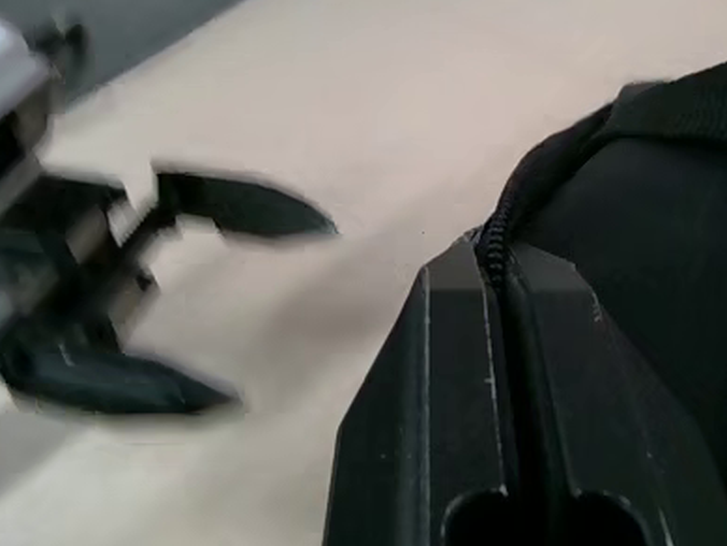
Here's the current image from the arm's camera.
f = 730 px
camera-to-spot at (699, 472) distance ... 6.1 cm.
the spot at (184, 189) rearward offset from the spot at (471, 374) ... 22.6 cm.
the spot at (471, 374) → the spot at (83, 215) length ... 22.0 cm.
